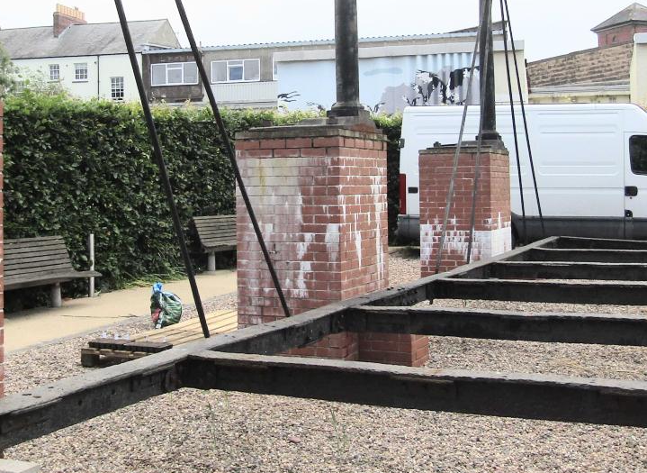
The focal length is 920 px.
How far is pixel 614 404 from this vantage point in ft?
9.98

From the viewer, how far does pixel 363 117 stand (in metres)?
6.24

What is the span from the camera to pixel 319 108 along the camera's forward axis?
2401 cm

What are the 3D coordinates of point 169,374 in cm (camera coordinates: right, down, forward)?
(-57, 50, 346)

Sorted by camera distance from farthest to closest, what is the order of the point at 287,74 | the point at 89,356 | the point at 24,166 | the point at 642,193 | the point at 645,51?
1. the point at 287,74
2. the point at 645,51
3. the point at 642,193
4. the point at 24,166
5. the point at 89,356

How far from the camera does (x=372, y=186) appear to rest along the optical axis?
6.25m

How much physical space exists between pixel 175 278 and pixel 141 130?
2.22 meters

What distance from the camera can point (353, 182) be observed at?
591 centimetres

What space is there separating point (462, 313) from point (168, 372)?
164cm

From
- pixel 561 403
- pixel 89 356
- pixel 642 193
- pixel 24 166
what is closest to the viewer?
pixel 561 403

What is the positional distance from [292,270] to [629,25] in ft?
102

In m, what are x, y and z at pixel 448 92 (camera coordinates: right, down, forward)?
(3.62, -4.19, 26.71)

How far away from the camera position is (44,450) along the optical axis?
5.16 meters

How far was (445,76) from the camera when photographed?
27846 mm

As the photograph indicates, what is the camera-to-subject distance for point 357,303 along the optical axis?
16.2ft

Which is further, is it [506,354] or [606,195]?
[606,195]

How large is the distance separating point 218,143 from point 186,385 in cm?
1116

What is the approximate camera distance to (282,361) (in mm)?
3461

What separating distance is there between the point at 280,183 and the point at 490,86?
128 inches

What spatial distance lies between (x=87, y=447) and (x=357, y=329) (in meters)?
1.65

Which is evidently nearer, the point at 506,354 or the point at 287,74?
the point at 506,354

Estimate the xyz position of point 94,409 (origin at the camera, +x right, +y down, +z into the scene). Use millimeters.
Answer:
(-748, 559, 3044)

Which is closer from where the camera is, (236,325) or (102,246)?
(236,325)
